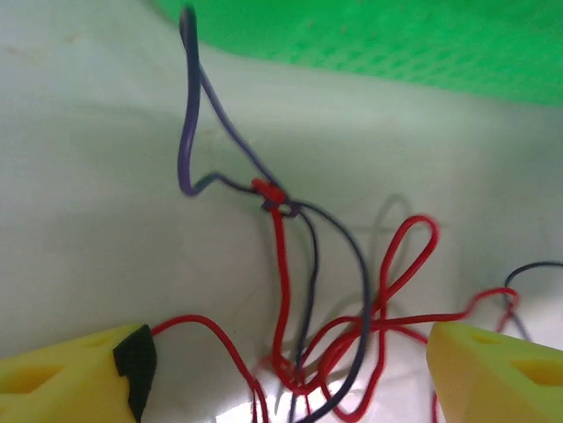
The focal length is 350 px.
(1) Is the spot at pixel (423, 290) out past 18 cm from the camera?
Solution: no
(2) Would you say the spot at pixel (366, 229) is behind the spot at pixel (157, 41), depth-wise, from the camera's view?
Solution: yes
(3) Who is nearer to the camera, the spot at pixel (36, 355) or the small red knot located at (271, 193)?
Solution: the spot at pixel (36, 355)
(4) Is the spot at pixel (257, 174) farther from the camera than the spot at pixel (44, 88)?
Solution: yes
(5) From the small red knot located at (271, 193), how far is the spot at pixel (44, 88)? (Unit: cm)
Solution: approx. 6.6 cm
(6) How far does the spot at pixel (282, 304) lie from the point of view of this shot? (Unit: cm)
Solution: approx. 10.8 cm
